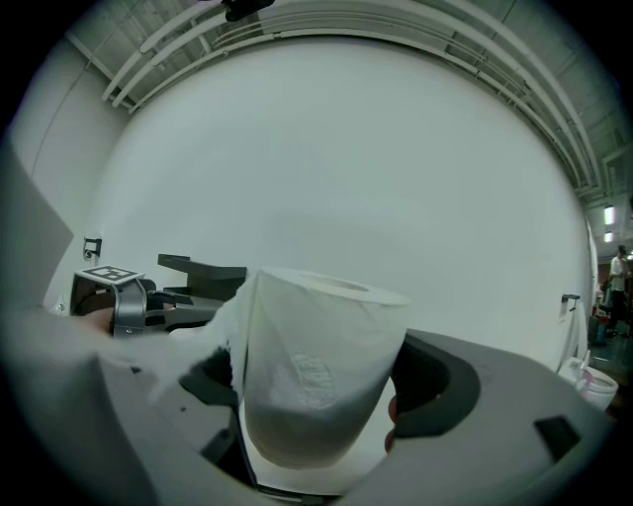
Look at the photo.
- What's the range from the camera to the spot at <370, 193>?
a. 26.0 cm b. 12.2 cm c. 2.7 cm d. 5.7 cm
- a
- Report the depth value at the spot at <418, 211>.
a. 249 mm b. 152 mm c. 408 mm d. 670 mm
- a
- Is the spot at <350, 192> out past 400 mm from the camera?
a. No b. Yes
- a
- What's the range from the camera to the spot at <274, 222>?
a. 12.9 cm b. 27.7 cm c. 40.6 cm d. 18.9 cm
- b
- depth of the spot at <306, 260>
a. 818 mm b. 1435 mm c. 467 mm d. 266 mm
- d
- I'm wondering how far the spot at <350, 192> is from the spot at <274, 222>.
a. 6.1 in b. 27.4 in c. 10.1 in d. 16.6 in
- a
